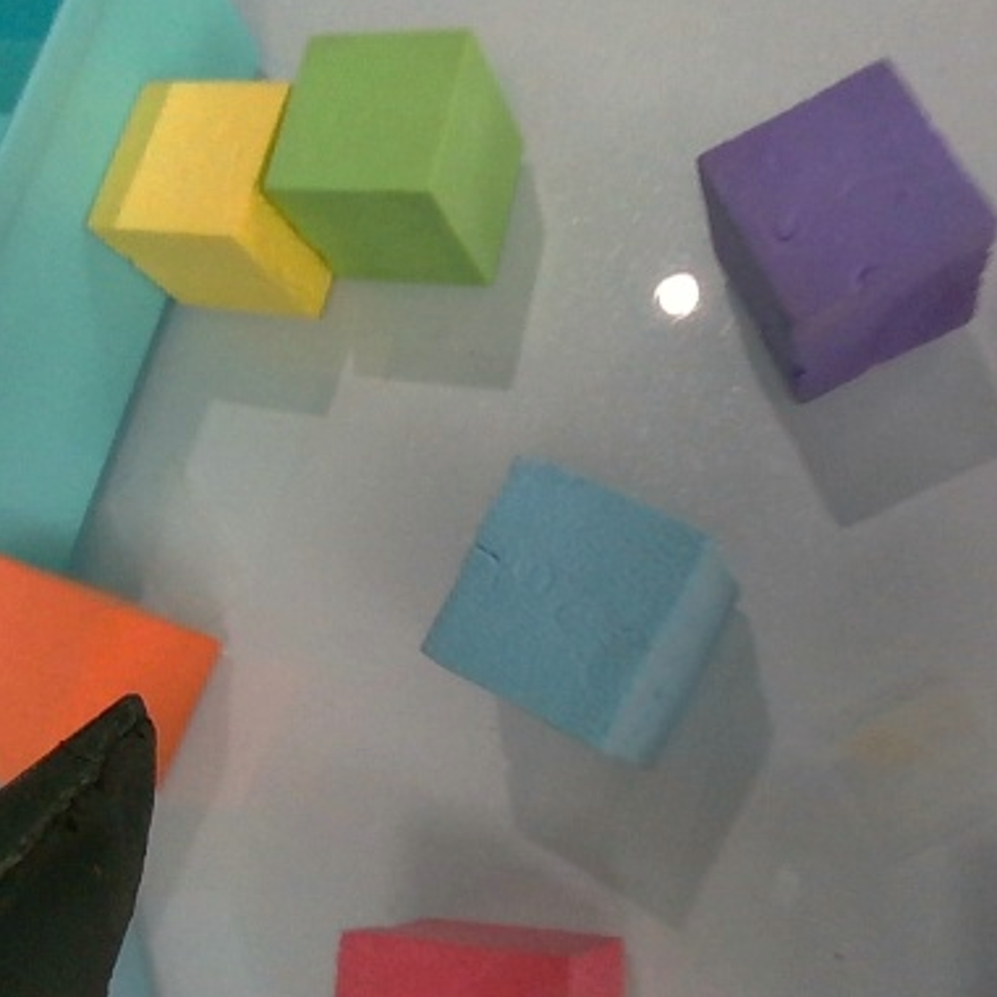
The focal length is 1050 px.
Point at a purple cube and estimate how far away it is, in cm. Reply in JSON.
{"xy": [851, 228], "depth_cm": 27.2}
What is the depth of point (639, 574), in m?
0.26
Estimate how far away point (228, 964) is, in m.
0.33
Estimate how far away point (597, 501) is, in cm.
26.6
